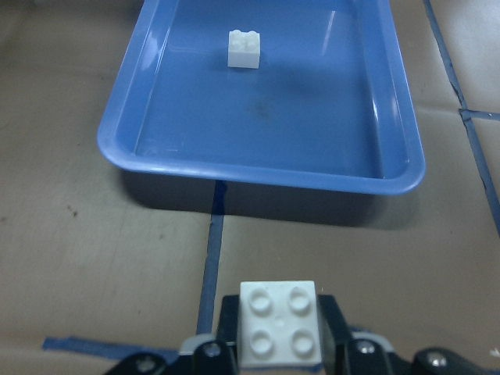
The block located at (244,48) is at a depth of 0.368 m.
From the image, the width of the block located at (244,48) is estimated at 0.032 m.
